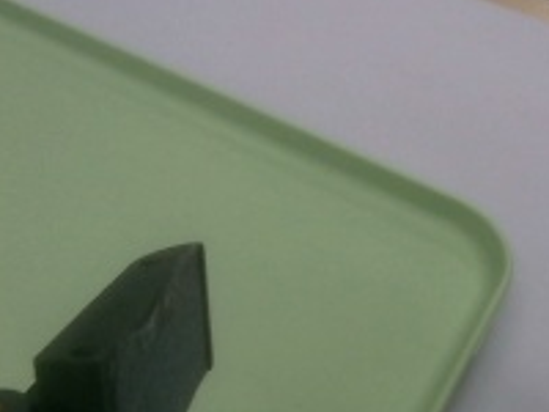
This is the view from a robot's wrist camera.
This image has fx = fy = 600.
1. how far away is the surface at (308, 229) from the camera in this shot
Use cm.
It's roughly 23.5 centimeters from the lens.
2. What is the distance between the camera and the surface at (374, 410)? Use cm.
Roughly 17.9 centimeters.
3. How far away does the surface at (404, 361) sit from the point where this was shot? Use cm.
Somewhere near 19.1 centimeters.
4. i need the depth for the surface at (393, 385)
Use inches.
That's 7.3 inches.
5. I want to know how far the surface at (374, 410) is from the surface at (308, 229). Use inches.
That's roughly 3.2 inches.
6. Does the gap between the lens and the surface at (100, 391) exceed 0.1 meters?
No
